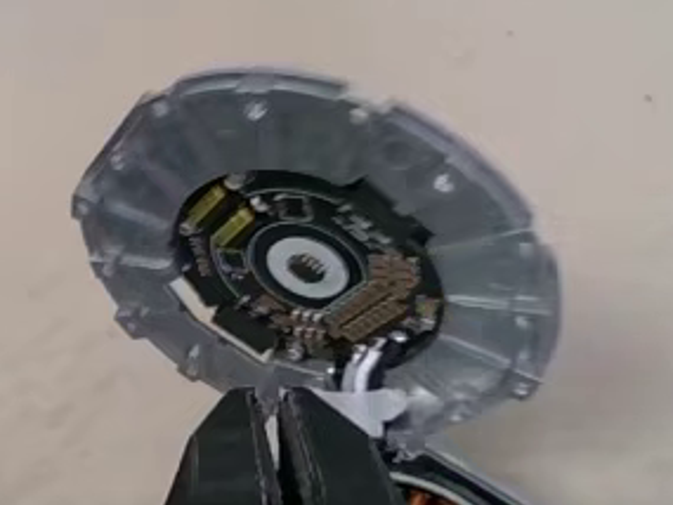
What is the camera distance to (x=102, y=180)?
0.167 meters

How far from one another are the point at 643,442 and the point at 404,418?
6.2 centimetres

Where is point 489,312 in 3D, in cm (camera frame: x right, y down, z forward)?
(2.6, 1.1, 17.2)

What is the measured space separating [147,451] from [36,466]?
40 millimetres

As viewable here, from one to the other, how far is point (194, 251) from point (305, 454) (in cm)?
9.8

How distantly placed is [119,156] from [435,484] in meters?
0.092

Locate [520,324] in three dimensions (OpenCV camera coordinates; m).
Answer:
(0.031, 0.013, 0.171)

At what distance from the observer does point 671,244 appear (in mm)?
261

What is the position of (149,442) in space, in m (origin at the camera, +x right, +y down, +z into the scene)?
(-0.054, 0.056, 0.267)

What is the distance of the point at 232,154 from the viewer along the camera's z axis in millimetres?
159

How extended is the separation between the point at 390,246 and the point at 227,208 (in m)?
0.030

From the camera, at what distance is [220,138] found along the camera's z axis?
157 millimetres

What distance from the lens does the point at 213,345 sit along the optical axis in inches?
7.62

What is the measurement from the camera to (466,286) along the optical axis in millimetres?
170

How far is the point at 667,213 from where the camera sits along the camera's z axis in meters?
0.269

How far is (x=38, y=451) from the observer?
279 mm

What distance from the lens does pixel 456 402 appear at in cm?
18.8
